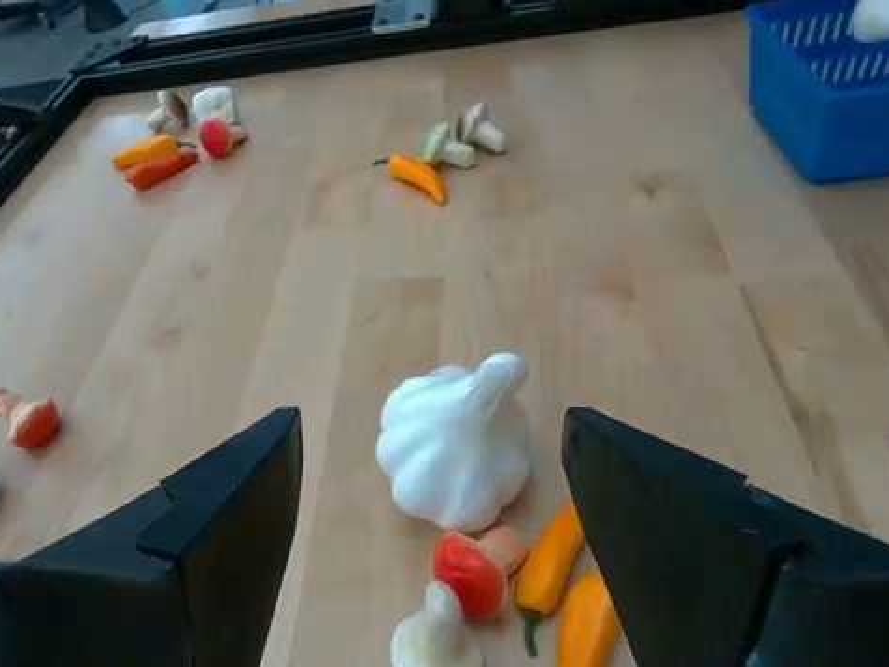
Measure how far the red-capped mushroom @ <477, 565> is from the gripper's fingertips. approx 101 mm
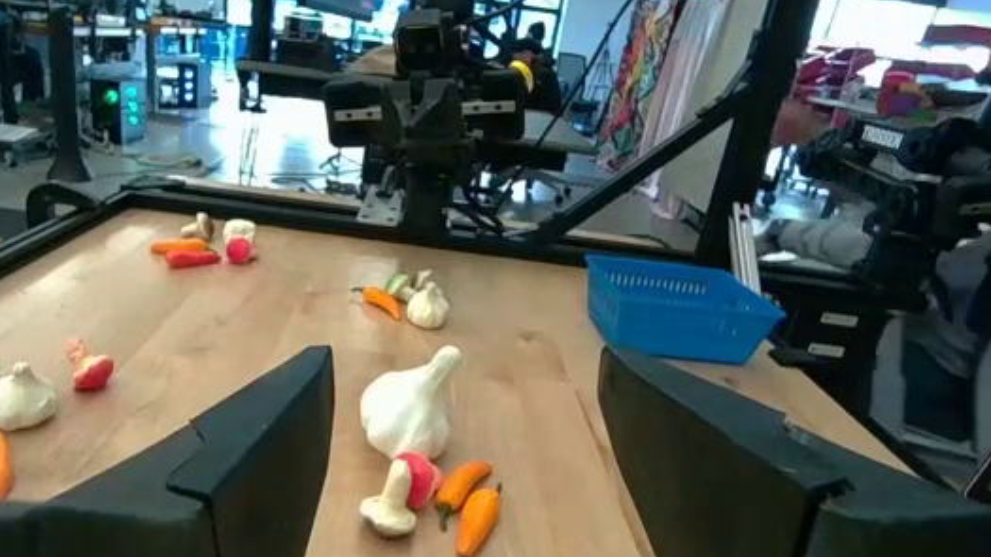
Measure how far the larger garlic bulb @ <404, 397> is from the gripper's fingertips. approx 252 mm
